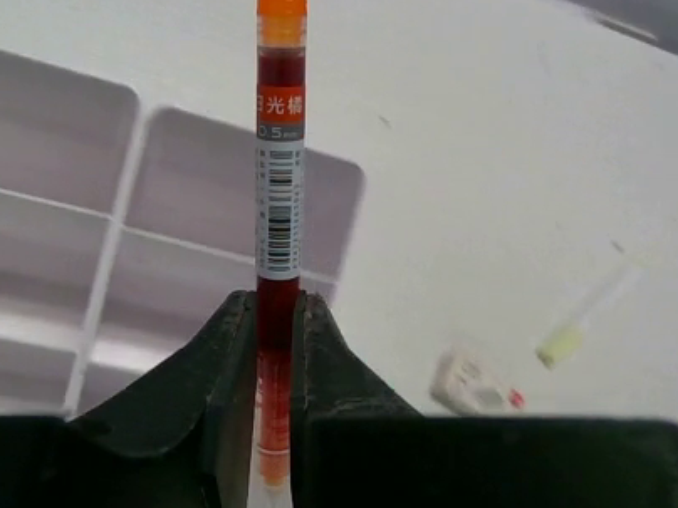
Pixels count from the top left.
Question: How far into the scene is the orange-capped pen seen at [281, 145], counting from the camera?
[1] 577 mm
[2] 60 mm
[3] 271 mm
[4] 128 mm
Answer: 4

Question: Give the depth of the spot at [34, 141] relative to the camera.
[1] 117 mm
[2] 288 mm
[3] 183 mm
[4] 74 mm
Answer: 2

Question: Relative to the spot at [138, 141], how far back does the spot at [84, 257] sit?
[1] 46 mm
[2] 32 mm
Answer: 1

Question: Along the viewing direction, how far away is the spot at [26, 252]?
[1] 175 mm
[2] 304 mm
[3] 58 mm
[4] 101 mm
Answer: 2

